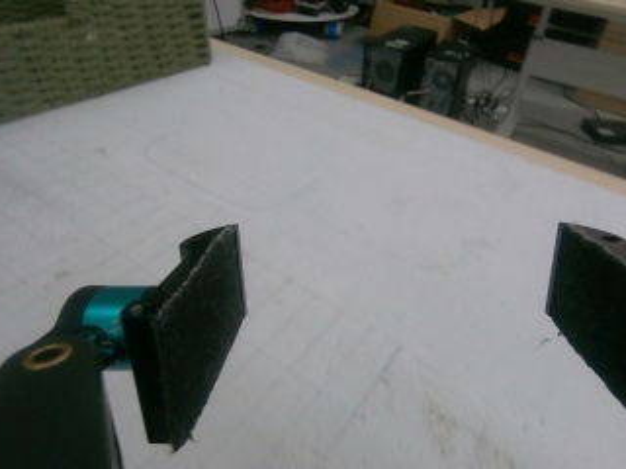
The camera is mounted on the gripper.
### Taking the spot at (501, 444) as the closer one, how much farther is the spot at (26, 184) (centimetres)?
Roughly 14.1 centimetres.

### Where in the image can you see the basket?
(65, 49)

